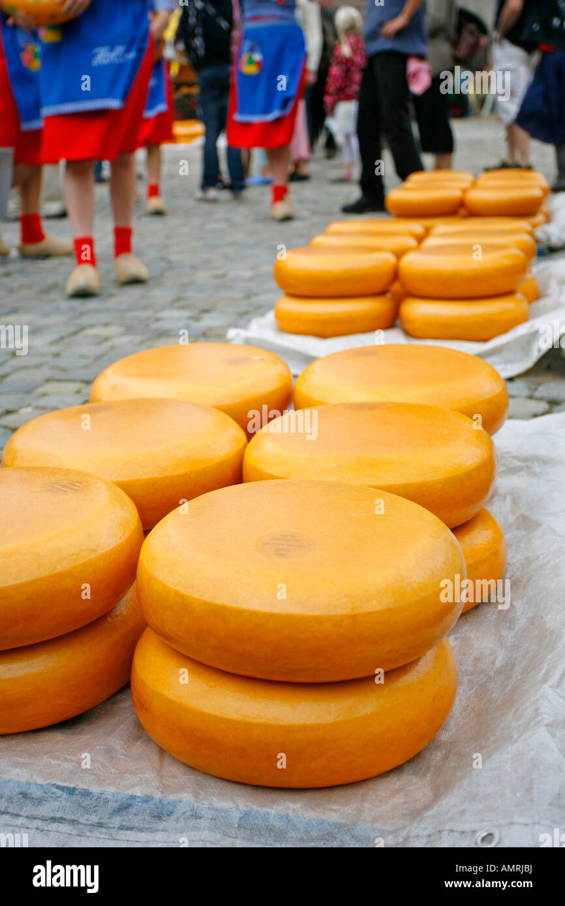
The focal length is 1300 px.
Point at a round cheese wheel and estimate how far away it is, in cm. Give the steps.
Location: (290, 718)
Edge pixels: (137, 713), (444, 721)
Size in the image = sqrt((444 - 137)^2 + (721 - 713)^2) = 307 px
True size: about 33.4 cm
Distance from the camera = focal length * true size / size in the image = 1300 * 33.4 / 307 = 141.4 cm
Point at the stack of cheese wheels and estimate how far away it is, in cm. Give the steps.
Location: (297, 631)
Edge pixels: (132, 678), (464, 574)
Size in the image = sqrt((464 - 132)^2 + (678 - 574)^2) = 348 px
True size: about 37.7 cm
Distance from the camera = focal length * true size / size in the image = 1300 * 37.7 / 348 = 140.8 cm
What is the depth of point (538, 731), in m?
1.423
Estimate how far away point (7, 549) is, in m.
1.423
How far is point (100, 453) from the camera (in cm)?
154.8
